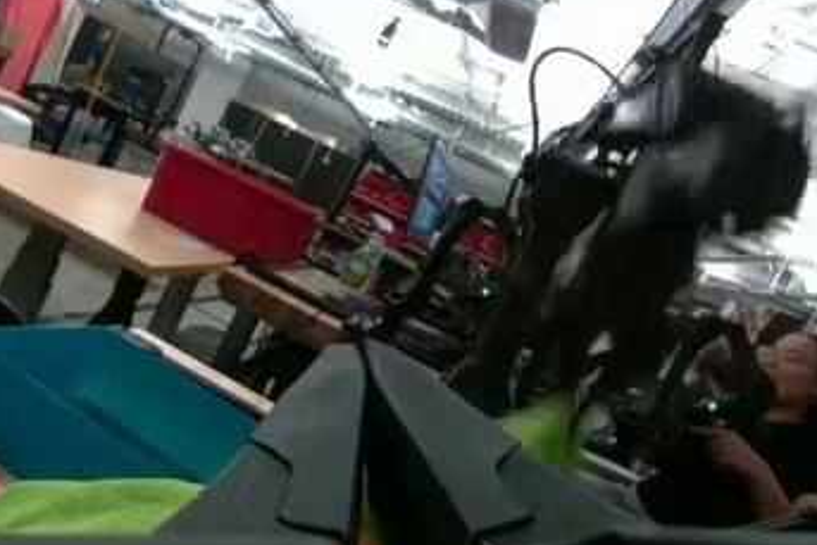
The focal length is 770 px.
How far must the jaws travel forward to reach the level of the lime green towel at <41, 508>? 24.5 cm
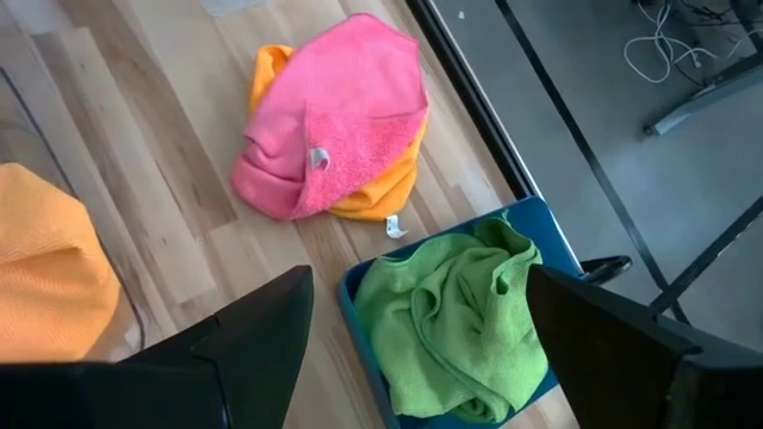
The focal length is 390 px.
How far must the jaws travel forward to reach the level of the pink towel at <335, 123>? 29.6 cm
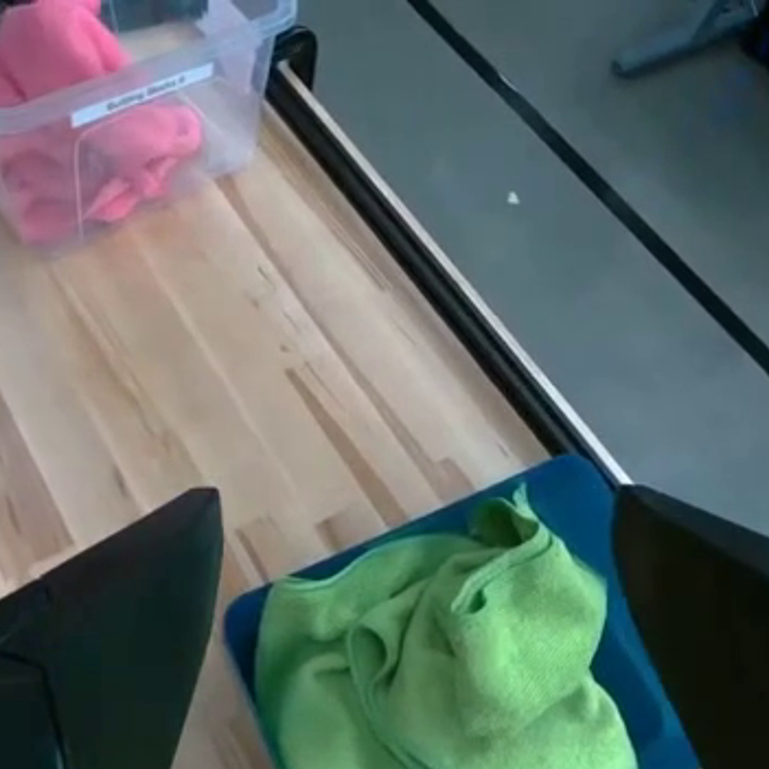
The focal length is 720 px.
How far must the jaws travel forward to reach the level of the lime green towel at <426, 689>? 18.5 cm
